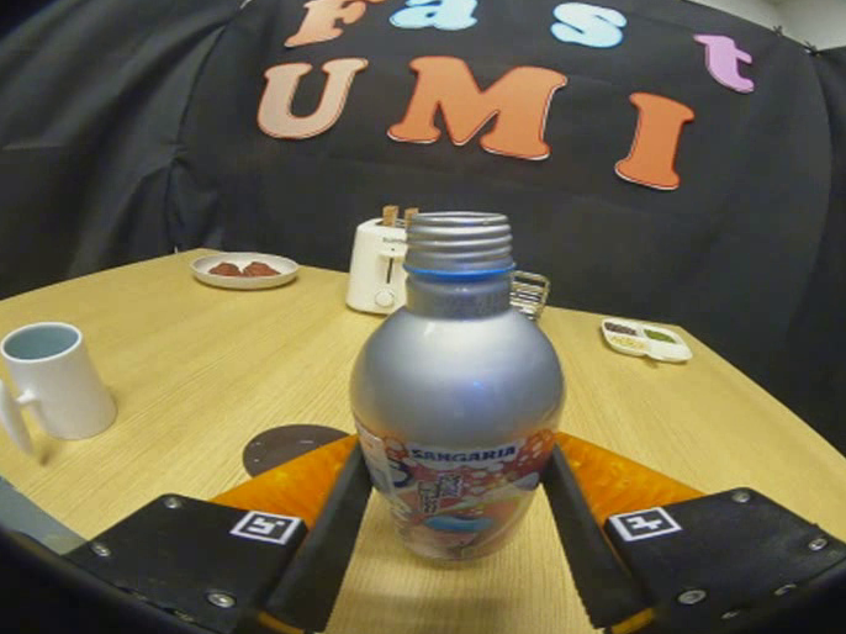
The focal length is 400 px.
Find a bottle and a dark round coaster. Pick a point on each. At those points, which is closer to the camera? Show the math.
Bottle: pixel (459, 382), depth ≈ 10.1 cm
Dark round coaster: pixel (289, 440), depth ≈ 28.7 cm
Comparison: 10.1 < 28.7
Closer: bottle
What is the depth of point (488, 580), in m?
0.182
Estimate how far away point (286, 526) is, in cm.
7.2
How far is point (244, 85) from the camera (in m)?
0.944
